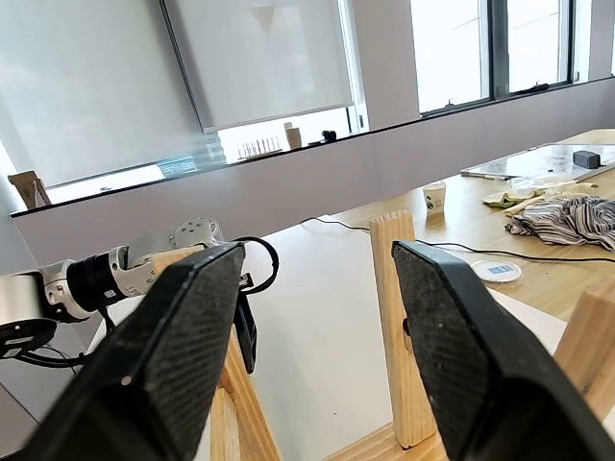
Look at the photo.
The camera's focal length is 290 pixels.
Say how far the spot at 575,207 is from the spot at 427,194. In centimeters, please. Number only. 36.3
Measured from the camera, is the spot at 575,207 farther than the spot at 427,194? no
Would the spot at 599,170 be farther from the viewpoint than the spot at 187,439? yes
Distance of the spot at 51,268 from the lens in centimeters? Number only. 31.2
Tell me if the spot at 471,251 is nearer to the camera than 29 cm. no
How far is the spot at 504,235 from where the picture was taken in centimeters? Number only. 68.4
